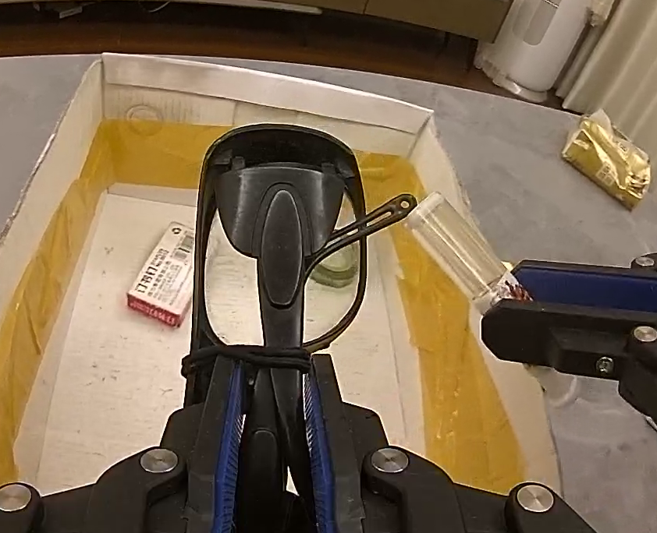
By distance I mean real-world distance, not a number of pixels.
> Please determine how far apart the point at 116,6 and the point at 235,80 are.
~152.2 cm
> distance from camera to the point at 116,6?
~138.2 cm
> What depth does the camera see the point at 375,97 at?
~29.2 cm
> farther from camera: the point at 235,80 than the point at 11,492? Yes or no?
yes
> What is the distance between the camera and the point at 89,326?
~26.7 cm
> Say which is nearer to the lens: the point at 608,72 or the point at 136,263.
the point at 136,263
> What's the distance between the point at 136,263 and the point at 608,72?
~205.4 cm
